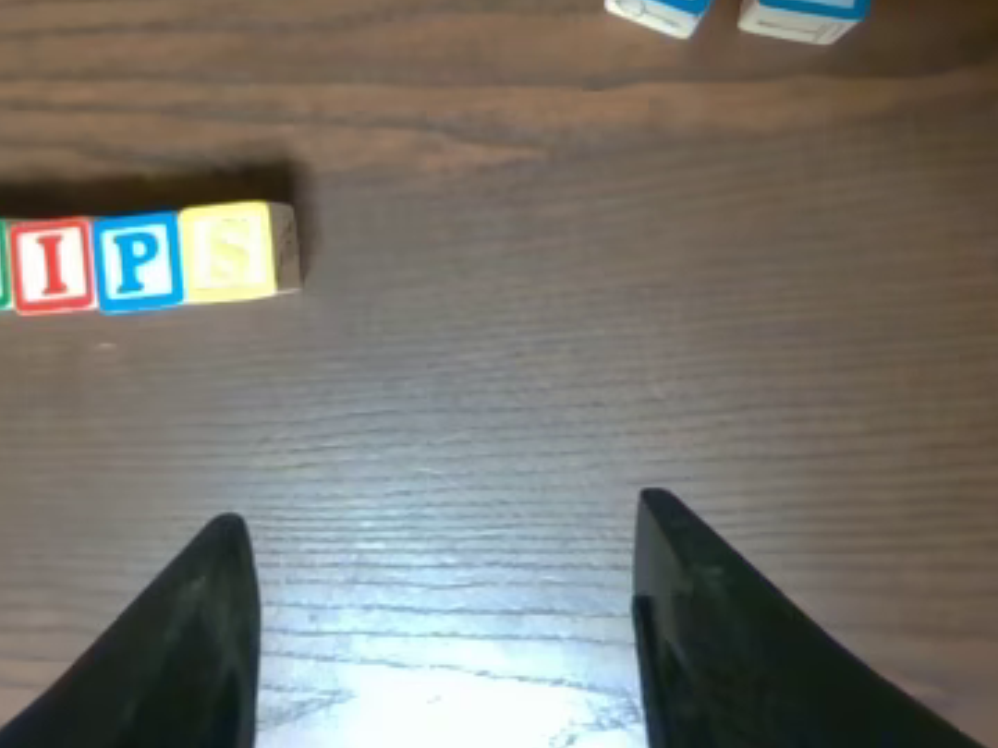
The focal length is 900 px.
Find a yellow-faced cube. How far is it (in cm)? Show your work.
Pixel: (239, 236)
Edge pixels: (237, 203), (243, 299)
Apparent size = √((243 - 237)² + (299 - 203)²) = 96 px
Real size ≈ 3.0 cm
Depth = focal length · real size / apparent size = 900 · 3.0 / 96 = 28.1 cm
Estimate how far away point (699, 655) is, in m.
0.07
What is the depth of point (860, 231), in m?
0.28
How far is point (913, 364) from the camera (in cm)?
28.0
